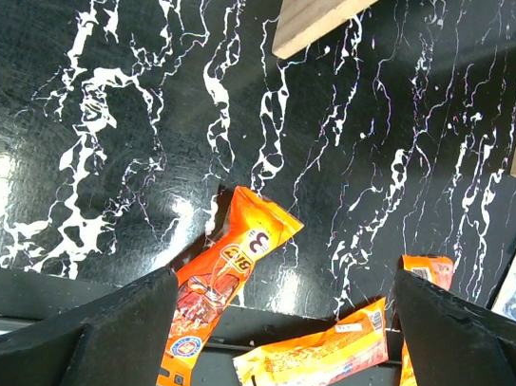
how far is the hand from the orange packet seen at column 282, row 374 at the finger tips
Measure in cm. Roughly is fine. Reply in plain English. 23 centimetres in a straight line.
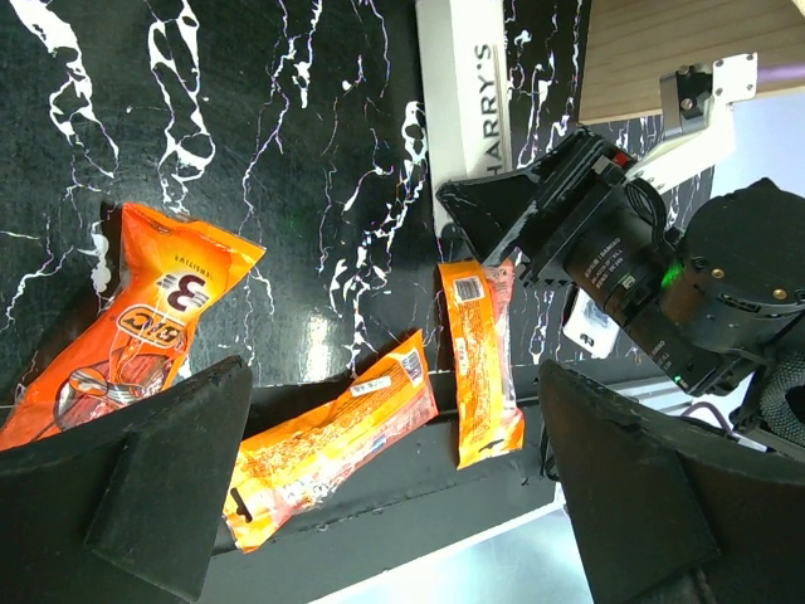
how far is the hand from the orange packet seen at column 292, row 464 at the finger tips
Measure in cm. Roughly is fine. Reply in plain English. 19 centimetres in a straight line.
